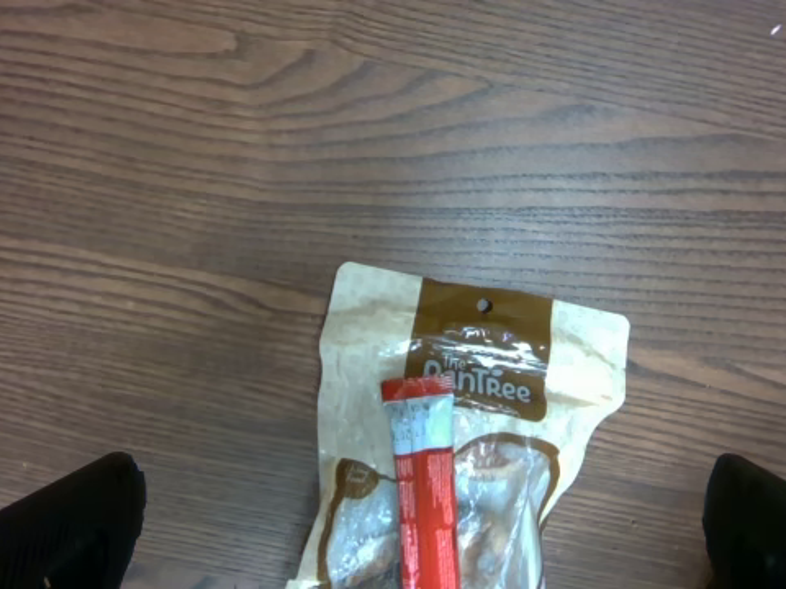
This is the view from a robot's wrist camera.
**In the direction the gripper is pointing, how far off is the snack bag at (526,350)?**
About 15.4 centimetres.

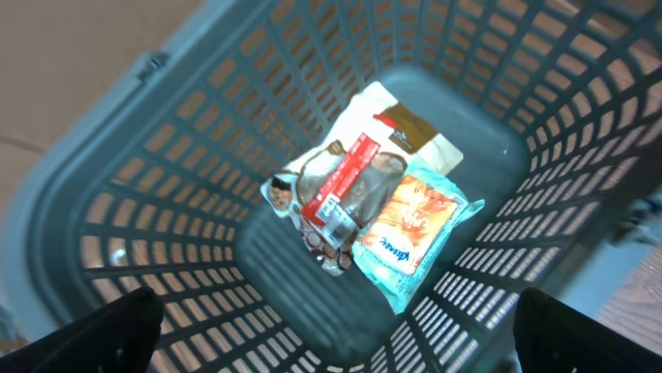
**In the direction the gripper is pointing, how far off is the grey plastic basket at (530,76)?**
About 27.3 centimetres.

